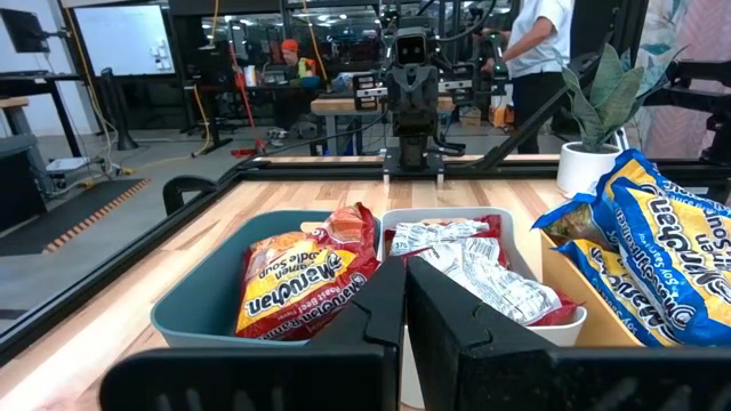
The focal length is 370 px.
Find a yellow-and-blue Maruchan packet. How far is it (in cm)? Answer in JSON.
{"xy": [597, 262], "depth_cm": 28.4}
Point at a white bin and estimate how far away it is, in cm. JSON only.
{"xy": [562, 335], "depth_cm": 23.4}
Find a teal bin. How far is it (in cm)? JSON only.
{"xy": [194, 314], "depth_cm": 31.3}
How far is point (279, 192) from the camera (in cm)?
71.0
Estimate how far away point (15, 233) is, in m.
2.592
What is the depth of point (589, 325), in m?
0.266
